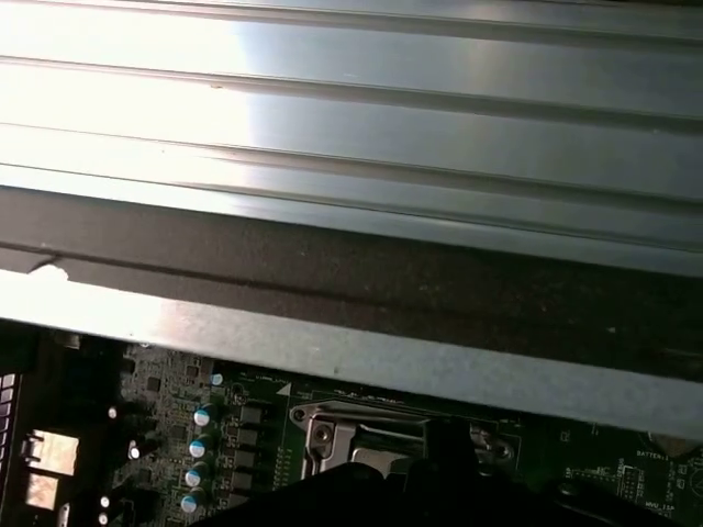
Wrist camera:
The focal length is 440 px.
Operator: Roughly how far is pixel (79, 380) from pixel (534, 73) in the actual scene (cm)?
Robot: 26.7 centimeters
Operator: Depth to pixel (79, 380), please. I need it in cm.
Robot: 21.0 centimeters
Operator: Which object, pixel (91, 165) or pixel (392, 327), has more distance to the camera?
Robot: pixel (91, 165)
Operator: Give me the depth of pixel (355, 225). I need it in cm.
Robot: 22.8 centimeters
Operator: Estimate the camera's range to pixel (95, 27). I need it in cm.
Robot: 24.0 centimeters
